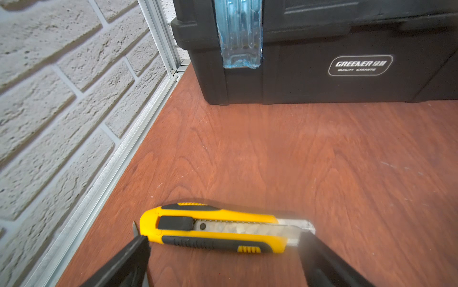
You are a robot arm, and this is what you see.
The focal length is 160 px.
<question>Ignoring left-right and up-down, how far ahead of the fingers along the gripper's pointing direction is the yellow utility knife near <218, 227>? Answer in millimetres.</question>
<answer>Close to 33 millimetres.</answer>
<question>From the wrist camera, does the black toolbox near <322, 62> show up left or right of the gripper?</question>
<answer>I'd say right.</answer>
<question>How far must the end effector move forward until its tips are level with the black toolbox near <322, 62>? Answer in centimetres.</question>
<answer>About 14 centimetres.</answer>
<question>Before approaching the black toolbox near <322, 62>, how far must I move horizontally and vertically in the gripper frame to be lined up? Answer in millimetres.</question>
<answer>It's 111 millimetres right and 85 millimetres up in the gripper's frame.</answer>
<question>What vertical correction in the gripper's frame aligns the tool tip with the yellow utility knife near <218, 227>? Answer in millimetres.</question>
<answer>Move the gripper 36 millimetres down.</answer>
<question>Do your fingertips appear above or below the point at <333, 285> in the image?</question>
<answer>The fingertips appear above the point at <333, 285> in the image.</answer>
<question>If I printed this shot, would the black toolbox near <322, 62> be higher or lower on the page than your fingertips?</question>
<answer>The black toolbox near <322, 62> is higher in the shot.</answer>
